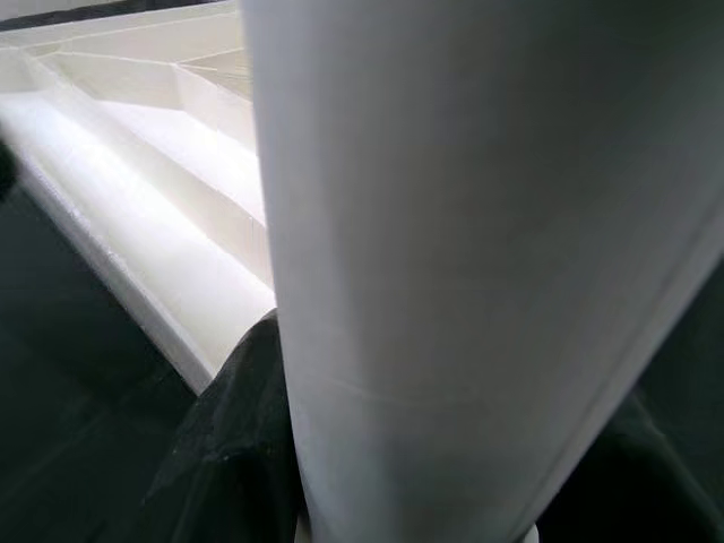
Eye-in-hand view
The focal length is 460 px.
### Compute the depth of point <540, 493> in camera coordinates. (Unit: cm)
6.0 centimetres

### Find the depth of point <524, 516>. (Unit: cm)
6.1 centimetres

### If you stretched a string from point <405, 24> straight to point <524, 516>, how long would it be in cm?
6.2 centimetres

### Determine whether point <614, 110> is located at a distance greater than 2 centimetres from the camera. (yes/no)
yes

